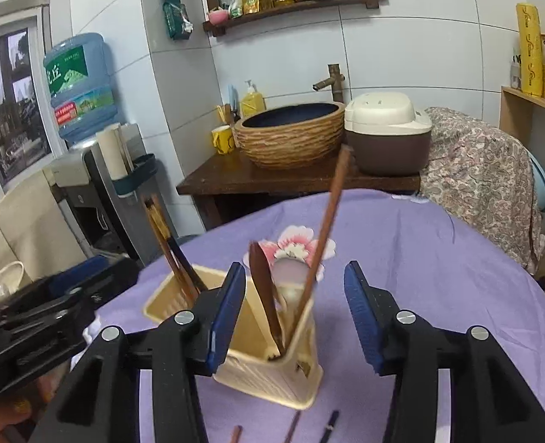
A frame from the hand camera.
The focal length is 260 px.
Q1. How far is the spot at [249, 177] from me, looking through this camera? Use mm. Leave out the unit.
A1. 801

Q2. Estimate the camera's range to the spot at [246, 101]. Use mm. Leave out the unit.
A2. 1021

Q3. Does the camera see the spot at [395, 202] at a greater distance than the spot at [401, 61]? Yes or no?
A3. No

